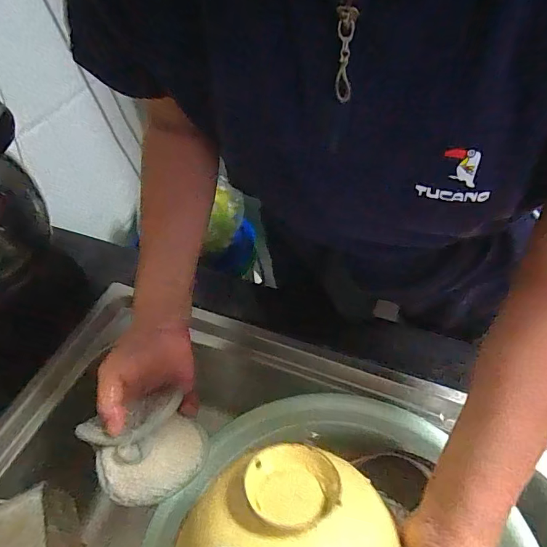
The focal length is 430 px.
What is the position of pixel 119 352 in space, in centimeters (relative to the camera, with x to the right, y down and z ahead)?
(-14.0, 7.2, 38.7)

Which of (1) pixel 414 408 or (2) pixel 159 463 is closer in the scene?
(2) pixel 159 463

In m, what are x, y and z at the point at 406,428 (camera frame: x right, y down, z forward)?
(0.140, 0.163, 0.448)

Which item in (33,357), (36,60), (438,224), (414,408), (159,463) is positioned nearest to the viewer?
(438,224)

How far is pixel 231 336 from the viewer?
608 millimetres

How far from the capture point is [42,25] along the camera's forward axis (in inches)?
27.32

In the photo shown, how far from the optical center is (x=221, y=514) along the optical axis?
30.2 centimetres

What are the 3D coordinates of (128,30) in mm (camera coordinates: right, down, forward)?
(-103, -173, 303)

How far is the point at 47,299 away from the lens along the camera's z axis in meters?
0.545

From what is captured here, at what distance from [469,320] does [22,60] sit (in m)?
0.780

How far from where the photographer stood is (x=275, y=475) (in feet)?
1.031

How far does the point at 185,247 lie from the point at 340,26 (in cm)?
26.3

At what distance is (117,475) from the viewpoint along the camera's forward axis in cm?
35.4

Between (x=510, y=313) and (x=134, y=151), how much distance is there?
840 millimetres

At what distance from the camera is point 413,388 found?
45.6 cm

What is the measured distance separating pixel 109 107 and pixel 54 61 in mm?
131

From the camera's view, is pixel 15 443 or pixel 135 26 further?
pixel 15 443

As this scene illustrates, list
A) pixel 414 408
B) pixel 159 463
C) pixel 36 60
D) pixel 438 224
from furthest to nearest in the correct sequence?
1. pixel 36 60
2. pixel 414 408
3. pixel 159 463
4. pixel 438 224

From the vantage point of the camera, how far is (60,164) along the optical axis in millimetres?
791

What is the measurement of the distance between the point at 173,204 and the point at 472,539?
35.8 cm

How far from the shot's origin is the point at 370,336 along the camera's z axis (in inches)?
19.05

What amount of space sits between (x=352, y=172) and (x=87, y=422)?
12.26 inches

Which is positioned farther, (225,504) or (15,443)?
(15,443)
